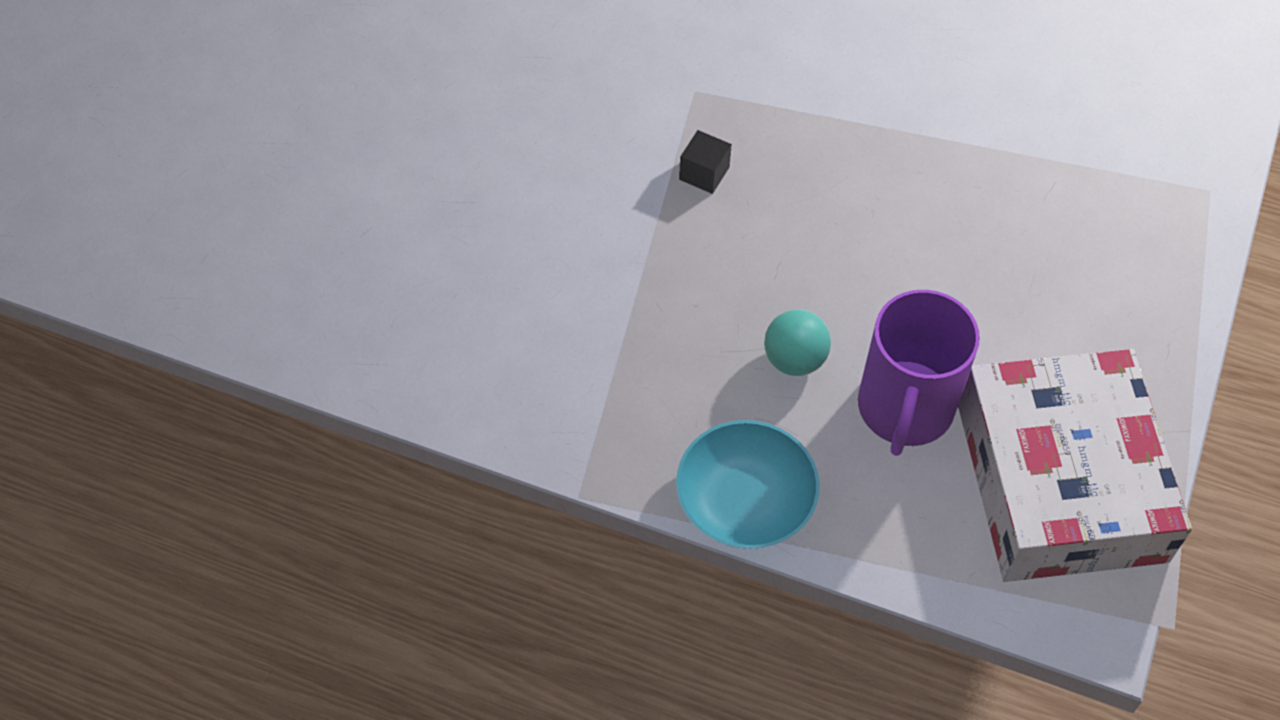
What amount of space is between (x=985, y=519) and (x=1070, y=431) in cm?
10.1

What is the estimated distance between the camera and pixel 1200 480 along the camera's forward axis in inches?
89.24

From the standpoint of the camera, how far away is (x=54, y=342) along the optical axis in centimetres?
235.3

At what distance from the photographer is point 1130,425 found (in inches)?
54.36

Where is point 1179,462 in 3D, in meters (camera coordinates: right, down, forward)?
(0.451, 0.086, 1.437)

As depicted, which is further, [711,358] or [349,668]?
[349,668]

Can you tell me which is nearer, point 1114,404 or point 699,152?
point 1114,404

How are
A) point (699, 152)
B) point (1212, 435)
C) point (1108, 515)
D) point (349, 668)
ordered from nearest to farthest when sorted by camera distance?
1. point (1108, 515)
2. point (699, 152)
3. point (349, 668)
4. point (1212, 435)

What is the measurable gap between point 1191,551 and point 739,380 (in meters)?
1.00

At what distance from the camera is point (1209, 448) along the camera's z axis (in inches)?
90.22

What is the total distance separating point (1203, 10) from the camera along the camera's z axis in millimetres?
1699

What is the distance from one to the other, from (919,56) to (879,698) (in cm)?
83.6

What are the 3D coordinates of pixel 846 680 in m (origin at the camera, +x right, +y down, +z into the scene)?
(0.254, 0.395, 2.117)

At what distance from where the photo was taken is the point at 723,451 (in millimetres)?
1426

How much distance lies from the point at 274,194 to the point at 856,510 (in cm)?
60.2

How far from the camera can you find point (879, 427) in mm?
1435

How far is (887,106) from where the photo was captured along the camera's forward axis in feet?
5.35
